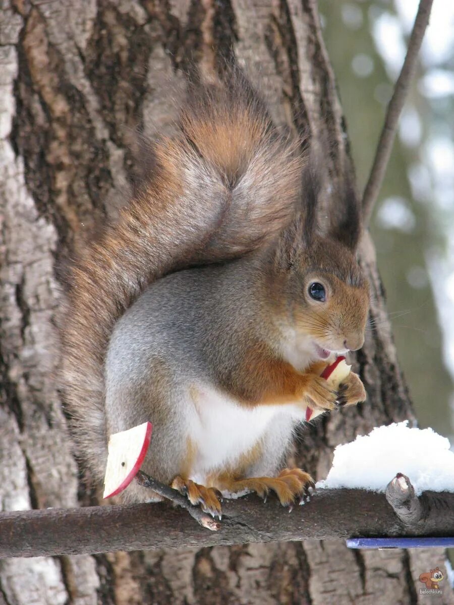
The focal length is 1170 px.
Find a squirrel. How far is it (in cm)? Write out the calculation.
Position in the image: (216, 306)
Opposite edges: (179, 490), (255, 91)
Size in the image = sqrt((255 - 179)^2 + (490 - 91)^2) = 406 px
Physical size ≈ 20.9 cm
Depth = focal length * physical size / size in the image = 1170 * 20.9 / 406 = 60.2 cm
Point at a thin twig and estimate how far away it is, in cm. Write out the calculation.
Position in the image: (177, 500)
Opposite edges: (137, 473), (219, 528)
Size in the image = sqrt((219 - 137)^2 + (528 - 473)^2) = 99 px
Physical size ≈ 4.2 cm
Depth = focal length * physical size / size in the image = 1170 * 4.2 / 99 = 49.6 cm
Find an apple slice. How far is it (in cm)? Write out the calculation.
Position in the image: (125, 457)
Opposite edges: (106, 497), (144, 422)
Size in the image = sqrt((144 - 106)^2 + (497 - 422)^2) = 84 px
Physical size ≈ 3.5 cm
Depth = focal length * physical size / size in the image = 1170 * 3.5 / 84 = 48.8 cm
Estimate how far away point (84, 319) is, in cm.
61.2
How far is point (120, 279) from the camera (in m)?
0.614
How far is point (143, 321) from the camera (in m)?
0.590
